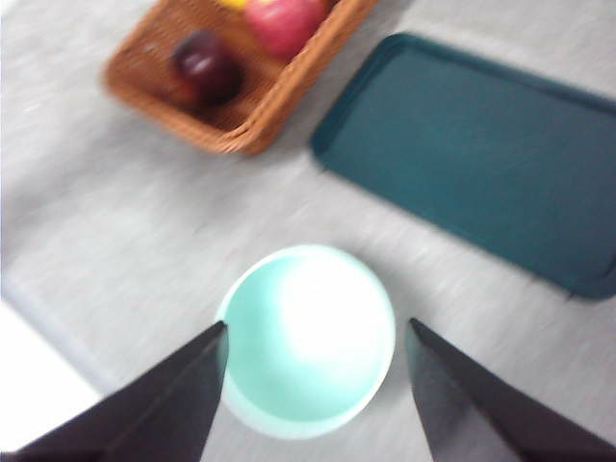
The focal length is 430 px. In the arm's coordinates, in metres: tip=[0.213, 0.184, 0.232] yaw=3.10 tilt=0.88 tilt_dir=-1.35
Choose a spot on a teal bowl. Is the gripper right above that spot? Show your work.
Teal bowl: at (308, 337)
Where the gripper would land: (403, 402)
Offset right in the image: about -0.063 m
Offset up in the image: about 0.043 m
Image right, in the arm's axes = (cos(yaw), sin(yaw)) = (cos(3.10), sin(3.10)) = (-0.999, 0.042)
Image up, in the arm's axes = (-sin(yaw), cos(yaw)) = (-0.042, -0.999)
Move = offset right * image right + offset up * image up = -0.063 * (-0.999, 0.042) + 0.043 * (-0.042, -0.999) = (0.061, -0.046) m
New position = tip + move = (0.213, 0.184) + (0.061, -0.046) = (0.274, 0.138) m
Distance to move = sqrt(0.061^2 + (-0.046)^2) = 0.076 m
Lined up (within 0.02 m)? 0.076 >= 0.02, so no
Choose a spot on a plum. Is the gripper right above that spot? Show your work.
Plum: at (204, 66)
Where the gripper would land: (403, 402)
Offset right in the image: about -0.146 m
Offset up in the image: about 0.276 m
Image right, in the arm's axes = (cos(yaw), sin(yaw)) = (cos(3.10), sin(3.10)) = (-0.999, 0.042)
Image up, in the arm's axes = (-sin(yaw), cos(yaw)) = (-0.042, -0.999)
Move = offset right * image right + offset up * image up = -0.146 * (-0.999, 0.042) + 0.276 * (-0.042, -0.999) = (0.134, -0.282) m
New position = tip + move = (0.213, 0.184) + (0.134, -0.282) = (0.347, -0.098) m
Distance to move = sqrt(0.134^2 + (-0.282)^2) = 0.312 m
Lined up (within 0.02 m)? 0.312 >= 0.02, so no
